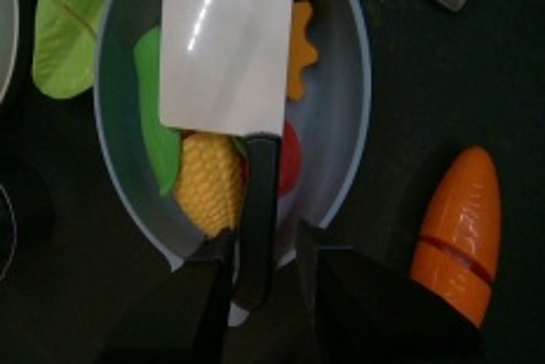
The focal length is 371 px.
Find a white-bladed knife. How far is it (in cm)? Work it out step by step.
Position in the image: (231, 5)
Edge pixels: (160, 95), (282, 104)
Apparent size = √((282 − 160)² + (104 − 95)²) = 122 px
Real size ≈ 4.8 cm
Distance = focal length × real size / apparent size = 371 × 4.8 / 122 = 14.6 cm
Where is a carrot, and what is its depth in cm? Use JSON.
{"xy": [461, 231], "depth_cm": 15.8}
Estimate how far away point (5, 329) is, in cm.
27.3
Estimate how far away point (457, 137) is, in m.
0.176
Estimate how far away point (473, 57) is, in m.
0.170
